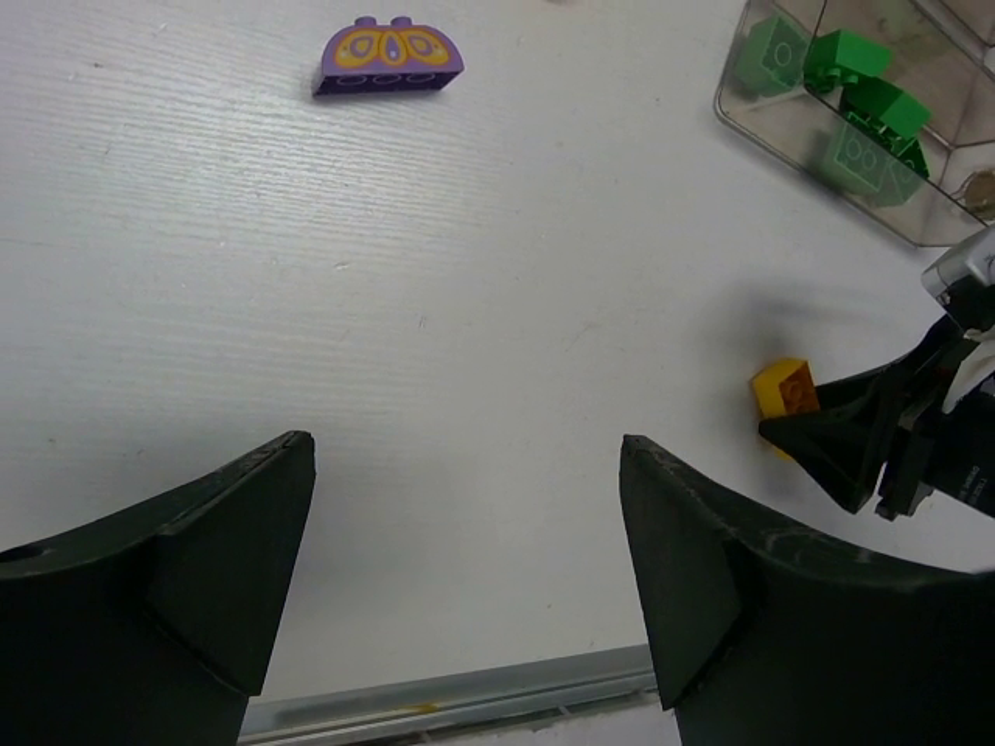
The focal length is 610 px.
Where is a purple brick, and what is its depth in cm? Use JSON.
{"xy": [367, 58], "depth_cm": 25.4}
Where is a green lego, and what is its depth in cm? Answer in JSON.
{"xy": [771, 55], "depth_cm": 34.2}
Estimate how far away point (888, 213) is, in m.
0.426
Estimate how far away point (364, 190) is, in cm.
29.2
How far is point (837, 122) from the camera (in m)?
0.341
